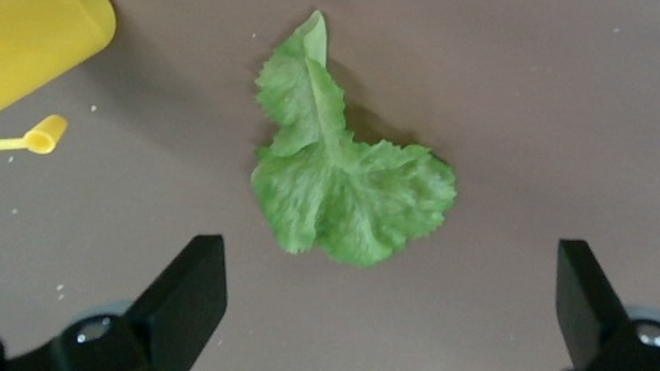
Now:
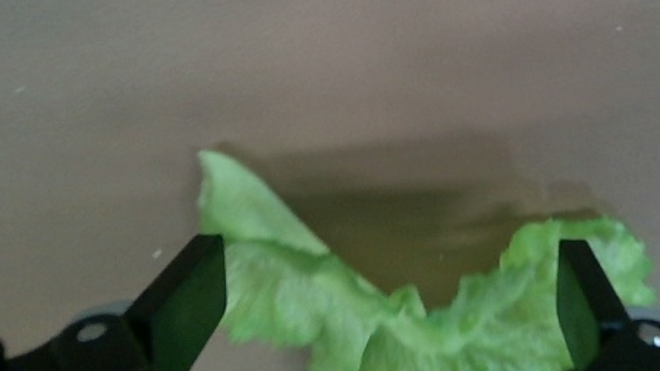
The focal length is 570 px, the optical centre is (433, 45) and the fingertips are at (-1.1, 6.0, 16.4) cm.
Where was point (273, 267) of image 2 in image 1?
[299, 80]
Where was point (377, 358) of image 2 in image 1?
[302, 156]
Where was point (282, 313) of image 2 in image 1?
[285, 102]
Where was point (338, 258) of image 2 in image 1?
[342, 94]
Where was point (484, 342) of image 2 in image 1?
[356, 184]
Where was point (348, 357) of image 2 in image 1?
[296, 143]
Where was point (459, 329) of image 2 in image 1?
[361, 161]
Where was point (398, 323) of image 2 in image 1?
[332, 143]
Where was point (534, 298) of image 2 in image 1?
[393, 181]
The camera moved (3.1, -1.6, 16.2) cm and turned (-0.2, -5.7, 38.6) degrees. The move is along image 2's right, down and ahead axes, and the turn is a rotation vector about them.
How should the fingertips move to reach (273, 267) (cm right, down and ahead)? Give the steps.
Same point in image 1: (299, 80)
Lens distortion: small
Corrected for the turn = (299, 80) rotated by (0.2, 5.7, -38.6) degrees = (403, 134)
Shift in y = 134 - 267 = -133 px
Pixels from centre = 134 - 45 = 89 px
Depth = (focal length × move down - pixels from centre × move ahead) / shift = (570 × (-1.6) - 89 × 16.2) / (-133) = (-912 - 1441.8) / (-133) = -2353.8 / (-133) = 17.7 cm
Right of the camera = (x - centre x) × depth / focal length = (273 - 433) × 17.7 / 570 = -5.0 cm
Down from the camera = (y - centre y) × depth / focal length = (267 - 45) × 17.7 / 570 = 6.9 cm
From the fingertips = (right, down, depth) - fingertips = (-5.0, 6.9, 17.7) - (-1.1, 6.0, 16.4) = (-3.9, 0.9, 1.3) cm
Between the fingers? maybe
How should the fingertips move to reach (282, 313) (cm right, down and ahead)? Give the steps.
Same point in image 1: (285, 102)
Lens distortion: small
Corrected for the turn = (285, 102) rotated by (0.2, 5.7, -38.6) degrees = (406, 160)
Shift in y = 160 - 313 = -153 px
Pixels from centre = 160 - 45 = 115 px
Depth = (focal length × move down - pixels from centre × move ahead) / shift = (570 × (-1.6) - 115 × 16.2) / (-153) = (-912 - 1863) / (-153) = -2775 / (-153) = 18.1 cm
Right of the camera = (x - centre x) × depth / focal length = (282 - 433) × 18.1 / 570 = -4.8 cm
Down from the camera = (y - centre y) × depth / focal length = (313 - 45) × 18.1 / 570 = 8.5 cm
From the fingertips = (right, down, depth) - fingertips = (-4.8, 8.5, 18.1) - (-1.1, 6.0, 16.4) = (-3.7, 2.5, 1.7) cm
Between the fingers? no
